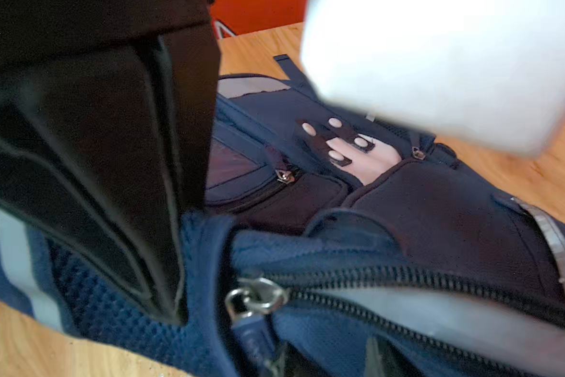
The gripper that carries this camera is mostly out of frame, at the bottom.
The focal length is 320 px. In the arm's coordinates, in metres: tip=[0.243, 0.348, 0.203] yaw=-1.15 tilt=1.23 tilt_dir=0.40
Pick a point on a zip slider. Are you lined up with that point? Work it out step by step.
Zip slider: pixel (278, 161)
Going straight down, the gripper lands at: (326, 355)
Offset right in the picture ≈ -0.033 m
Offset up in the picture ≈ 0.149 m
Picture right, in the arm's axes = (cos(yaw), sin(yaw)) = (cos(-1.15), sin(-1.15)) = (0.408, -0.913)
Picture up, in the arm's axes = (-sin(yaw), cos(yaw)) = (0.913, 0.408)
Move = offset right · picture right + offset up · picture up = -0.033 · (0.408, -0.913) + 0.149 · (0.913, 0.408) = (0.123, 0.091) m
Goal = tip + move = (0.243, 0.348) + (0.123, 0.091) = (0.366, 0.439) m
Distance to move = √(0.123² + 0.091²) = 0.153 m
Lined up (within 0.02 m)? 0.153 ≥ 0.02, so no
